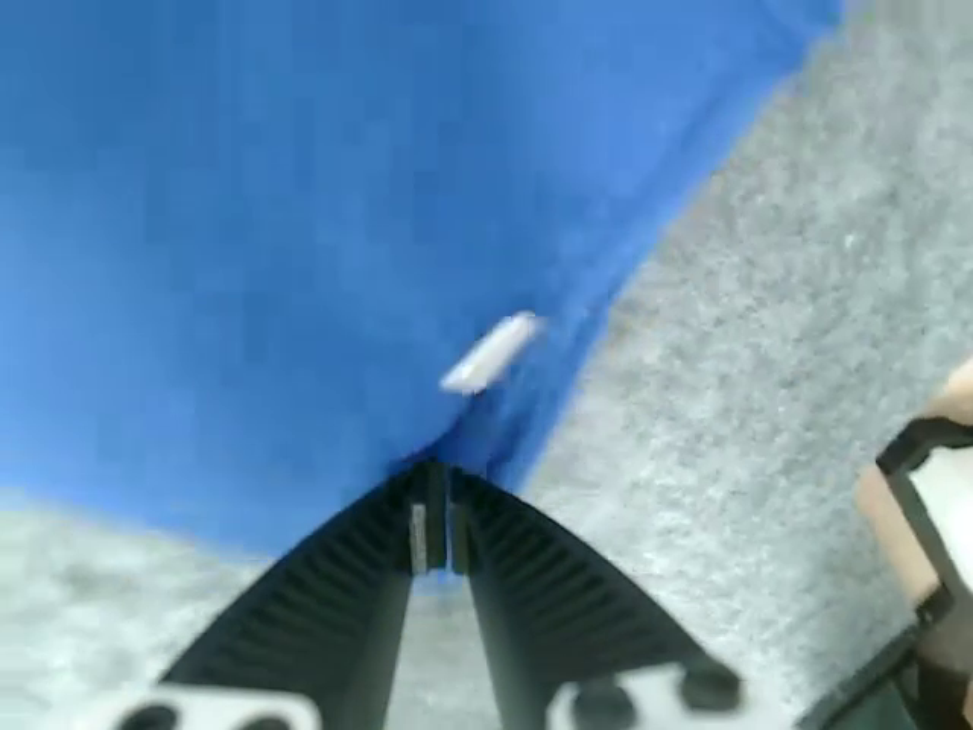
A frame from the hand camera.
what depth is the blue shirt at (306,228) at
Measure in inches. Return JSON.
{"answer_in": 5.0}
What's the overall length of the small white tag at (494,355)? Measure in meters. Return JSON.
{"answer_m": 0.023}
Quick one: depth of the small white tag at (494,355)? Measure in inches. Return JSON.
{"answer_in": 5.3}
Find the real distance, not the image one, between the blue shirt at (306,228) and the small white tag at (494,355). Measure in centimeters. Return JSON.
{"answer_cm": 4.3}
